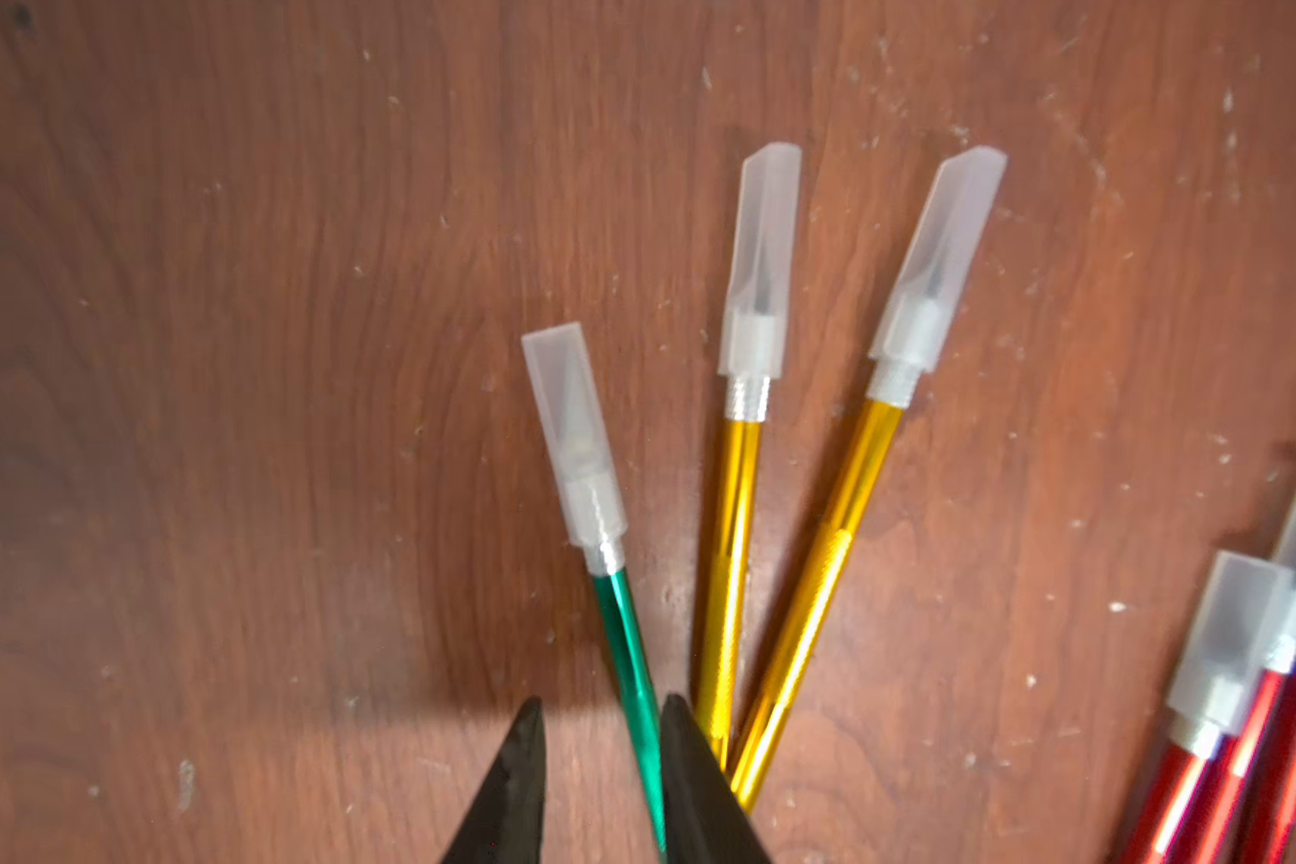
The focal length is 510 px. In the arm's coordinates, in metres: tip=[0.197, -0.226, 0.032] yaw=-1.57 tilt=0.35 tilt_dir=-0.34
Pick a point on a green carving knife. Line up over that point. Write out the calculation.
Green carving knife: at (626, 647)
Where the gripper would land: (596, 649)
Gap right in the picture ≈ 0.006 m
Gap up in the picture ≈ 0.003 m
Picture right, in the arm's axes = (cos(yaw), sin(yaw)) = (cos(-1.57), sin(-1.57)) = (0.001, -1.000)
Picture up, in the arm's axes = (-sin(yaw), cos(yaw)) = (1.000, 0.001)
Move = gap right × picture right + gap up × picture up = 0.006 × (0.001, -1.000) + 0.003 × (1.000, 0.001) = (0.003, -0.006) m
Goal = tip + move = (0.197, -0.226) + (0.003, -0.006) = (0.200, -0.232) m
Length of the move = √(0.003² + (-0.006)²) = 0.007 m
Lined up before the move (within 0.02 m)? 0.007 < 0.02, so yes
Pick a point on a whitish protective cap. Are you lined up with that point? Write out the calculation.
Whitish protective cap: at (568, 419)
Where the gripper would land: (596, 649)
Gap right in the picture ≈ -0.006 m
Gap up in the picture ≈ 0.050 m
Picture right, in the arm's axes = (cos(yaw), sin(yaw)) = (cos(-1.57), sin(-1.57)) = (0.001, -1.000)
Picture up, in the arm's axes = (-sin(yaw), cos(yaw)) = (1.000, 0.001)
Move = gap right × picture right + gap up × picture up = -0.006 × (0.001, -1.000) + 0.050 × (1.000, 0.001) = (0.050, 0.006) m
Goal = tip + move = (0.197, -0.226) + (0.050, 0.006) = (0.247, -0.220) m
Length of the move = √(0.050² + 0.006²) = 0.050 m
Lined up (within 0.02 m)? 0.050 ≥ 0.02, so no
